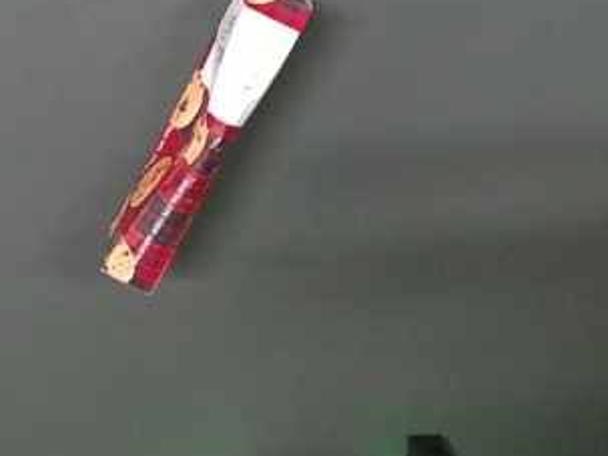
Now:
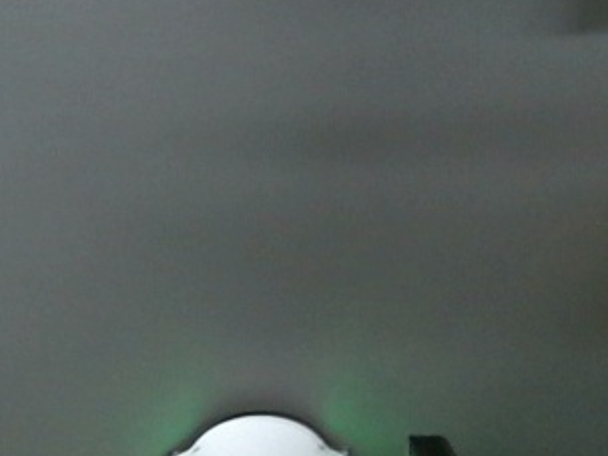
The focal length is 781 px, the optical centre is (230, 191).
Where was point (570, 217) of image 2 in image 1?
out of view
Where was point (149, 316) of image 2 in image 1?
[177, 368]
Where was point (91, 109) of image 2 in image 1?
[108, 144]
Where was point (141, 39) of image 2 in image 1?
[155, 69]
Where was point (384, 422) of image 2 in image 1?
out of view
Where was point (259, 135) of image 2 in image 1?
[279, 162]
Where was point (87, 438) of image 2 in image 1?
out of view
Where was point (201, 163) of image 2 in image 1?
[222, 196]
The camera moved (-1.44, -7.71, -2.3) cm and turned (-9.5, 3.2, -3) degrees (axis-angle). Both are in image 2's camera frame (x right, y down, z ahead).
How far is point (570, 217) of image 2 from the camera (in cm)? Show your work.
In image 1: out of view, so can't triangulate
Depth ≈ 65.4 cm
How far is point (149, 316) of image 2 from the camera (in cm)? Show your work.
In image 1: (177, 368)
Lens distortion: small
Corrected for the turn = (177, 368) rotated by (9.5, -3.2, 3) degrees = (129, 232)
Shift in y = 232 - 316 = -84 px
Pixels from centre = 232 - 191 = 41 px
Depth = (focal length × move down - pixels from centre × move ahead) / shift = (781 × (-7.71) - 41 × (-2.3)) / (-84) = (-6021.51 - (-94.3)) / (-84) = -5927.21 / (-84) = 70.6 cm
